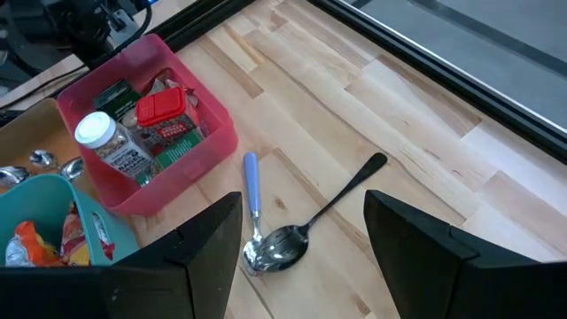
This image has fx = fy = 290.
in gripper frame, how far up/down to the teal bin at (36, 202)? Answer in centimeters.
down 10.5 centimeters

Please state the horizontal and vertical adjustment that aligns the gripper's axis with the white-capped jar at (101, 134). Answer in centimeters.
left 22.2 centimeters; down 3.6 centimeters

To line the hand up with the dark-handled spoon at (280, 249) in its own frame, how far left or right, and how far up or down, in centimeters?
left 1.3 centimeters; down 15.3 centimeters

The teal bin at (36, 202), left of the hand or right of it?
left

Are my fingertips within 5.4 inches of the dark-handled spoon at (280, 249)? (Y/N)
N

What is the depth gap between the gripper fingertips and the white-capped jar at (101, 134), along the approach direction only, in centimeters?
around 22.9 centimeters

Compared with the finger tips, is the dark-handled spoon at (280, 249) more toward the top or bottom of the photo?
bottom

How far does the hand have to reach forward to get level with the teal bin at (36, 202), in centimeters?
around 19.0 centimeters

